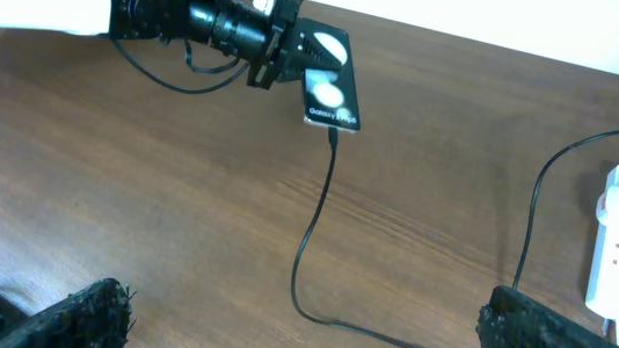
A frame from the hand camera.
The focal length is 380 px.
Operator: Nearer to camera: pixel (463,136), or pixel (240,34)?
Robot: Pixel (240,34)
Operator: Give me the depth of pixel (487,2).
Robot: 62.1 centimeters
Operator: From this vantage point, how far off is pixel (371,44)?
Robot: 70.6 centimeters
